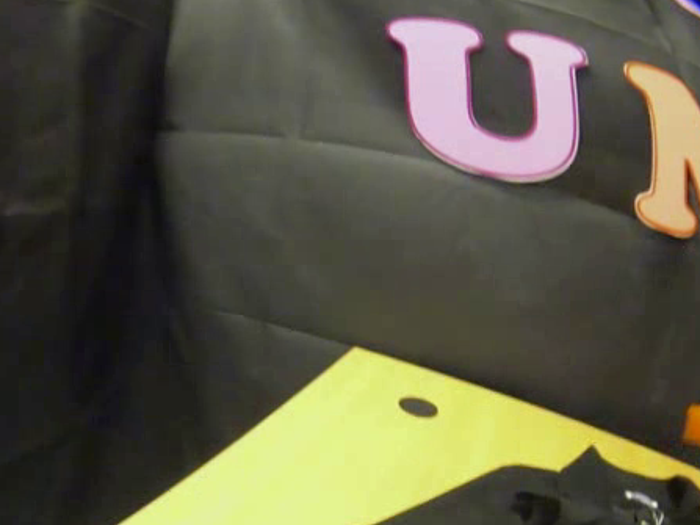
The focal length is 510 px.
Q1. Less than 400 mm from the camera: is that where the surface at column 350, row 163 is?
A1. nope

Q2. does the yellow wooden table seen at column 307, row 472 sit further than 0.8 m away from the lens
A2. nope

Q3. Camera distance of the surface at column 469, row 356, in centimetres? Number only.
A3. 75.7

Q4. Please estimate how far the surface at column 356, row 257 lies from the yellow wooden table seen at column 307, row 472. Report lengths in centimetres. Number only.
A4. 45.1

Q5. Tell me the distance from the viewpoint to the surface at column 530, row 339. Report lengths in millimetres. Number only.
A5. 730

